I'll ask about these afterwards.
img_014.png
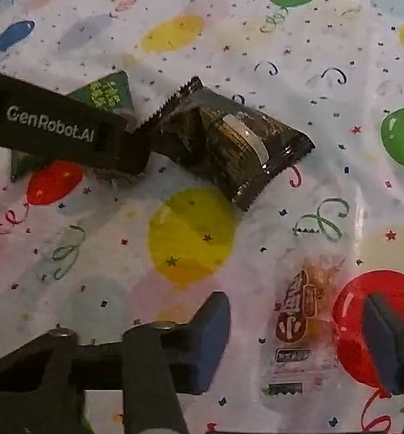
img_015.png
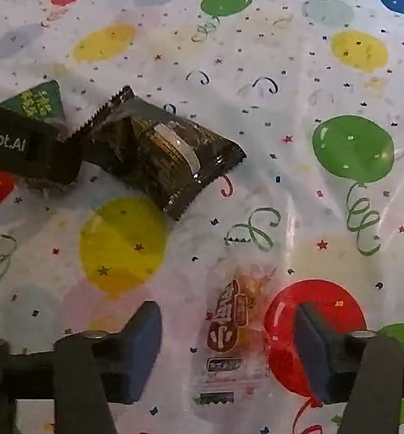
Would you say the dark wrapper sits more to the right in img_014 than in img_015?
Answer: yes
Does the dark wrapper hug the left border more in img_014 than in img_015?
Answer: no
